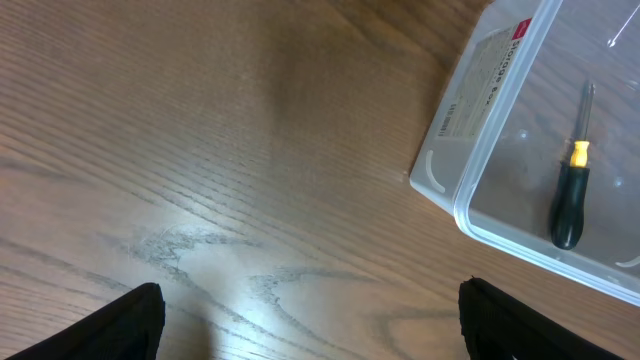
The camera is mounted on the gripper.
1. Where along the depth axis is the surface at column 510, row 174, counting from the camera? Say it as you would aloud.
twenty-nine centimetres
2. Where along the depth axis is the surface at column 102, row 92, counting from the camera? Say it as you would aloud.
twenty-three centimetres
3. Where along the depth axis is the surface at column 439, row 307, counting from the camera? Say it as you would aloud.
thirty-one centimetres
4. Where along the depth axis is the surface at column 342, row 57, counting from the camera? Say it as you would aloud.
twenty-five centimetres
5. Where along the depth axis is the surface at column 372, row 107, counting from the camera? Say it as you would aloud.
twenty-six centimetres
